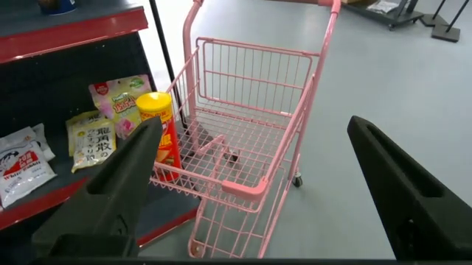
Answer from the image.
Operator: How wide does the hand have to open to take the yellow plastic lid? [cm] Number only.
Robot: 6.7
